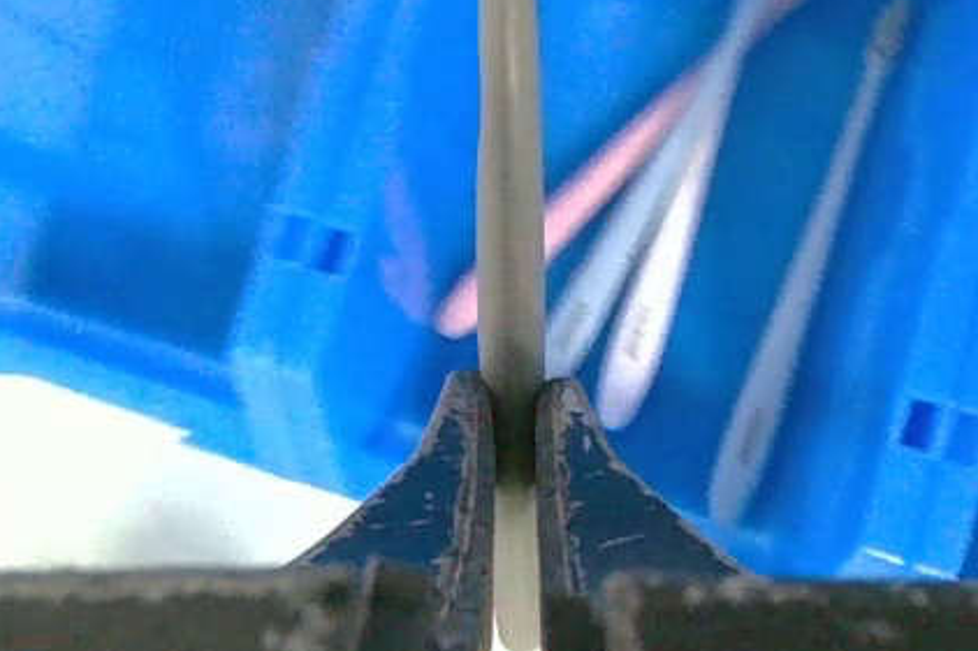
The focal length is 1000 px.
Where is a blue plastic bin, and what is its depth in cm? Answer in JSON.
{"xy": [114, 172], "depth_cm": 35.9}
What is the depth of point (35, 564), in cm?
35.3
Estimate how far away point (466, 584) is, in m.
0.075
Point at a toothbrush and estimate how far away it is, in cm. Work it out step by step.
Pixel: (770, 371)
Endpoints: (720, 523), (894, 0)
Apparent size = sqrt((894 - 720)^2 + (523 - 0)^2) = 551 px
Actual size ≈ 18.1 cm
Depth = focal length * actual size / apparent size = 1000 * 18.1 / 551 = 32.8 cm
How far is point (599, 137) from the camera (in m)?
0.342
